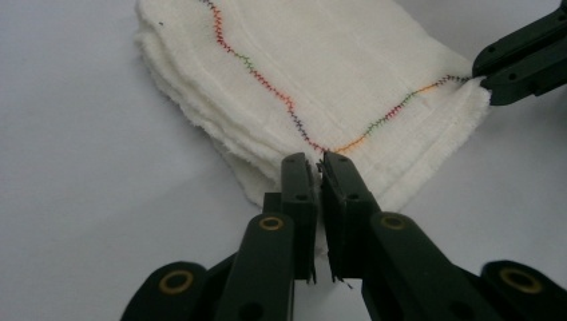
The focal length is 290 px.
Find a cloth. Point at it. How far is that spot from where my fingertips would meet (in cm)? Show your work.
Where the fingertips would meet: at (308, 179), depth ≈ 11.4 cm
Cloth: at (312, 76), depth ≈ 13.0 cm
Forward = object depth − fingertip depth = 13.0 − 11.4 = 1.6 cm
Right of the fingertips ≈ 0.3 cm
Down from the fingertips ≈ -4.5 cm
Straight-line distance = √(forward² + right² + down²) = √(1.6² + 0.3² + (-4.5)²) = 4.8 cm
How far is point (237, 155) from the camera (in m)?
0.109
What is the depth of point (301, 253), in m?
0.075
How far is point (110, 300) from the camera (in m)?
0.097
